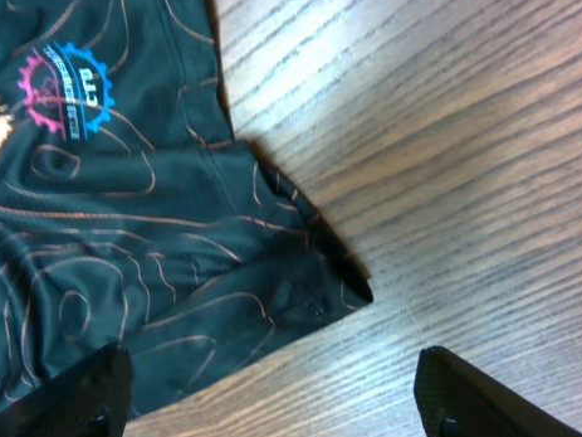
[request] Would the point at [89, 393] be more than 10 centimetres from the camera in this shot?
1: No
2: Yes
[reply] 1: No
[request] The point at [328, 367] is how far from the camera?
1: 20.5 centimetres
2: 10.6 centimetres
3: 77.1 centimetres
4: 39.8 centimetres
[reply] 1: 20.5 centimetres
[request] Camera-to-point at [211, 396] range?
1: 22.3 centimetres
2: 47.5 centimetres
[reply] 1: 22.3 centimetres
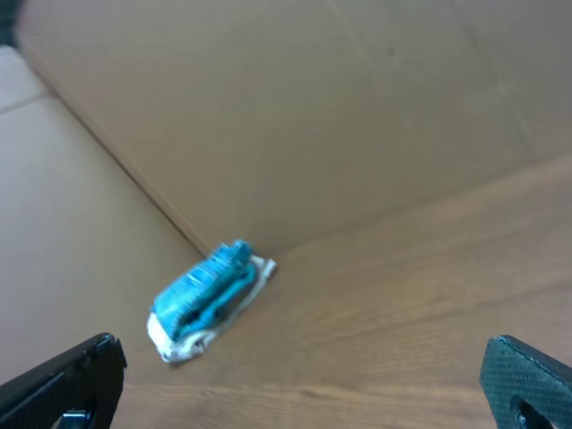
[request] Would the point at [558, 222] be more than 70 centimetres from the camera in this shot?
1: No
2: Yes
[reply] 1: No
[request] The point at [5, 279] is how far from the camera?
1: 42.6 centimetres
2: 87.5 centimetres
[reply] 2: 87.5 centimetres
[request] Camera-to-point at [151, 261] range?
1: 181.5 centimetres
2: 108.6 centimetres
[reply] 2: 108.6 centimetres
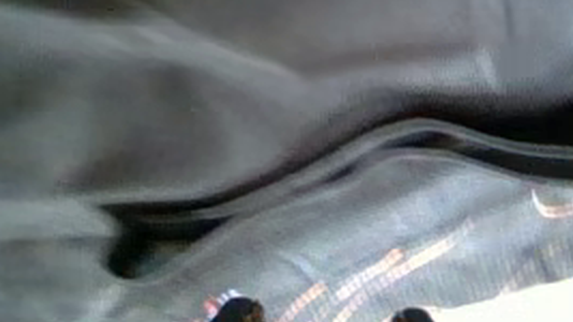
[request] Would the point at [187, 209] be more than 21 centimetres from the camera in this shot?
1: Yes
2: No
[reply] 2: No
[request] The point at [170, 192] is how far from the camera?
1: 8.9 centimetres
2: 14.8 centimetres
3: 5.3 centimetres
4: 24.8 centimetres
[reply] 2: 14.8 centimetres
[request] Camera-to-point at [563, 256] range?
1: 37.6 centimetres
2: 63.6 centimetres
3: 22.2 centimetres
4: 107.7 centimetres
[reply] 3: 22.2 centimetres
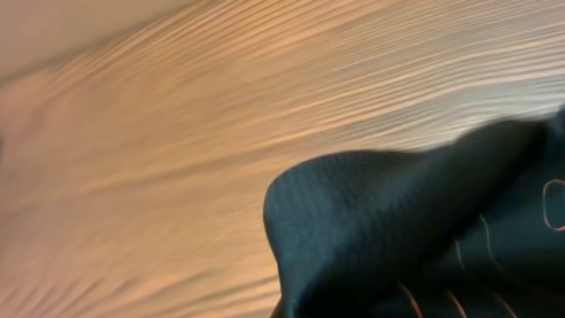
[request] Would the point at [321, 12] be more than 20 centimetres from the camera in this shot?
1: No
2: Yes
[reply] 2: Yes
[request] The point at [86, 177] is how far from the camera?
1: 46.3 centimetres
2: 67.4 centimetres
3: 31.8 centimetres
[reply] 1: 46.3 centimetres
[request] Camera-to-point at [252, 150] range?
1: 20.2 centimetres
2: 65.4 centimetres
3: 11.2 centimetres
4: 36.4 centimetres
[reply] 4: 36.4 centimetres
